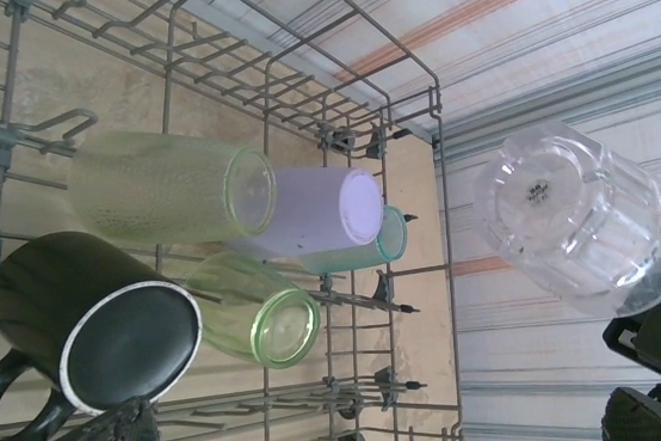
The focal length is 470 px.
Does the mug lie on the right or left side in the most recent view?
left
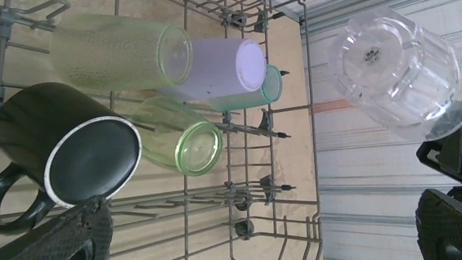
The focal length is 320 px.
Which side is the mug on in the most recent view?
left
